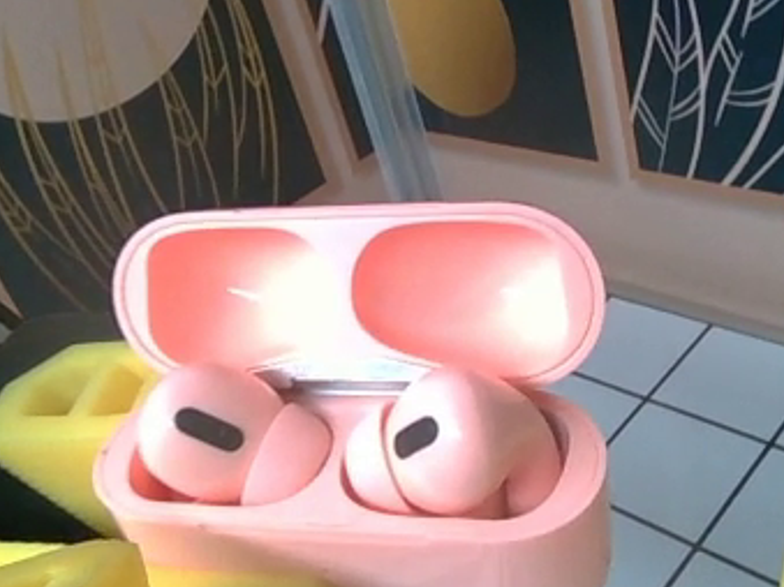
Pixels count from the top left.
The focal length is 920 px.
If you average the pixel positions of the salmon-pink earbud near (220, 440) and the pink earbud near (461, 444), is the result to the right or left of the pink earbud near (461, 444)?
left

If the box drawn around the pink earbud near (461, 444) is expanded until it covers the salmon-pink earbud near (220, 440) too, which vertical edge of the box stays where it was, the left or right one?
right

